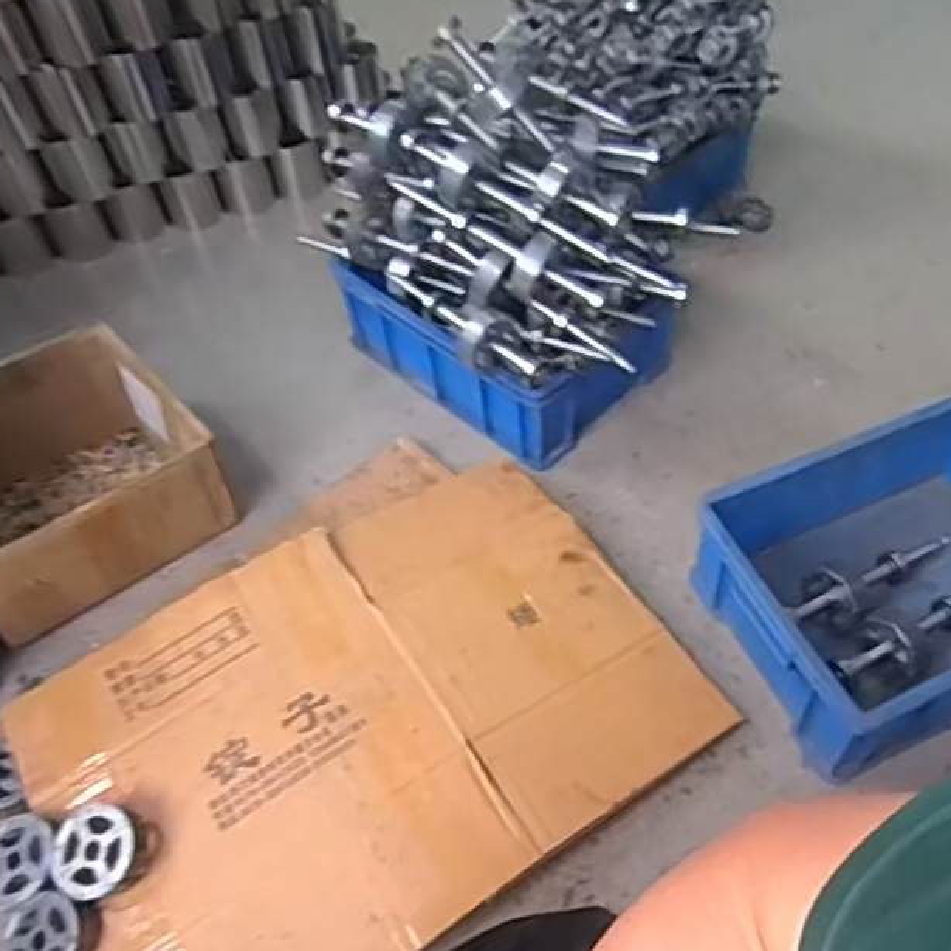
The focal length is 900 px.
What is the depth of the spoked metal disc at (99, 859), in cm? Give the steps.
Opposite edges: (95, 802), (95, 902)
Actual size: about 8.8 cm
Size in the image = 902 - 802 = 100 px
Depth = focal length * actual size / size in the image = 900 * 8.8 / 100 = 79.2 cm
